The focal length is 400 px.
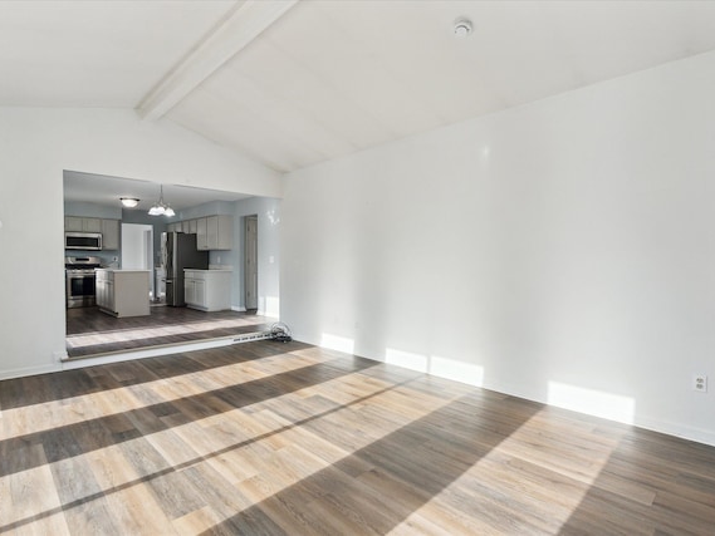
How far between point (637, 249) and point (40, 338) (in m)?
5.55

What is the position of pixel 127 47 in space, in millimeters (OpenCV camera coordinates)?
(-1810, -1739, 3099)

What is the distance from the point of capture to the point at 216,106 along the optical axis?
174 inches

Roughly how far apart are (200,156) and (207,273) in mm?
3829

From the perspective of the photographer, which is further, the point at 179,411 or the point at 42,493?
the point at 179,411

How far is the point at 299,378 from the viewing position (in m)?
4.10

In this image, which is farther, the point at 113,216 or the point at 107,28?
the point at 113,216

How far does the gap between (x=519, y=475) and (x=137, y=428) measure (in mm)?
2550

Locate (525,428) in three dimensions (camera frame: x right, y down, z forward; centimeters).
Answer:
(122, 117, 296)

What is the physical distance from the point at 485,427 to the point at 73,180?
6.70 metres

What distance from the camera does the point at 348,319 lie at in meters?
5.23

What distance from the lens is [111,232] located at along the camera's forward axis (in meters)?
9.26

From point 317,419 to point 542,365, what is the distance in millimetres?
1960

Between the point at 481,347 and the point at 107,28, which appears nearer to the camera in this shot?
the point at 107,28

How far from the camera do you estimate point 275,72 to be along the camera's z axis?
11.8ft

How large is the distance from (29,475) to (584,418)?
372cm

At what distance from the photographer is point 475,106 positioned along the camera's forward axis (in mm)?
3701

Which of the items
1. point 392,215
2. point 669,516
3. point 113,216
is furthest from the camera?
point 113,216

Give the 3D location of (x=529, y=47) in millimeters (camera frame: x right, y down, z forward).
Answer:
(1214, -1564, 2885)

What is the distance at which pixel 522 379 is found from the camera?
3614mm

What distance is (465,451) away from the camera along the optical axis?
8.53ft

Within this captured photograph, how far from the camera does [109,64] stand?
336 centimetres

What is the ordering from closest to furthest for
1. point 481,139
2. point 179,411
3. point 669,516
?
point 669,516, point 179,411, point 481,139
